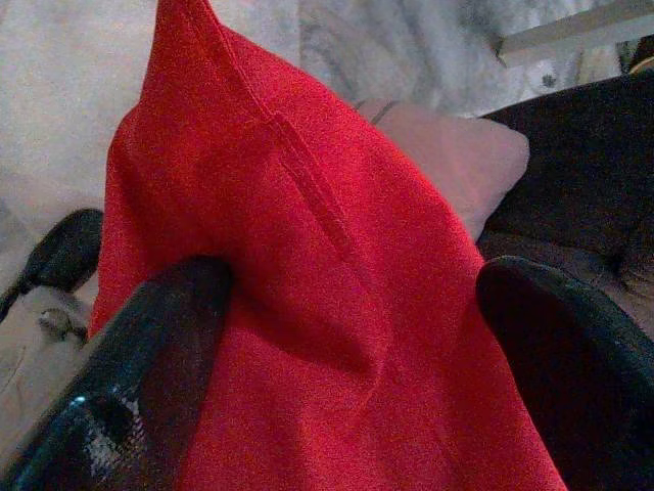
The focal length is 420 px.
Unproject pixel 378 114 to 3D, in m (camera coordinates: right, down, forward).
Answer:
(0.069, -0.184, 0.589)

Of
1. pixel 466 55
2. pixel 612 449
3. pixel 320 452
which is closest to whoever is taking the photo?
pixel 612 449

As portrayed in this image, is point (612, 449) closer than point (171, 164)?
Yes

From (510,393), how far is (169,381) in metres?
0.074

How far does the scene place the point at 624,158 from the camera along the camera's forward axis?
1.453 ft

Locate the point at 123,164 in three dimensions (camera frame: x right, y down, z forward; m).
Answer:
(-0.051, -0.019, 0.100)

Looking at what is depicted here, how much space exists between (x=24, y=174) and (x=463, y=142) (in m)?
0.544

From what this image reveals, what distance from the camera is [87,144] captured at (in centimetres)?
52.3

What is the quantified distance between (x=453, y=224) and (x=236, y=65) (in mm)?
65

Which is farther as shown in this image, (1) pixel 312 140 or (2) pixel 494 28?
(2) pixel 494 28

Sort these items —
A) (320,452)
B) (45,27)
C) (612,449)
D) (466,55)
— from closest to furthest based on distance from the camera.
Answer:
(612,449) → (320,452) → (45,27) → (466,55)

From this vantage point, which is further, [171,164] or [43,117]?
[43,117]

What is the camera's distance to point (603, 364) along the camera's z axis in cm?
6.3

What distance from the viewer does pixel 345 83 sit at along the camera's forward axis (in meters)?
0.709

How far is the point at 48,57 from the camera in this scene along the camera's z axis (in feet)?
1.618

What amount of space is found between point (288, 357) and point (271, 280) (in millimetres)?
18

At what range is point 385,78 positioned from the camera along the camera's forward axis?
753mm

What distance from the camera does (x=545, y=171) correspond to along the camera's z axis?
1.697 ft

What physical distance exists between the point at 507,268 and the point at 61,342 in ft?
0.873

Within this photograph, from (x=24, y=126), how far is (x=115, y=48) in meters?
0.148

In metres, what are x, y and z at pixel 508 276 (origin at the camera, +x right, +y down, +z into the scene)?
(0.039, 0.008, 0.090)

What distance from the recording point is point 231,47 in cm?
8.8

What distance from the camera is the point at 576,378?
7.0cm
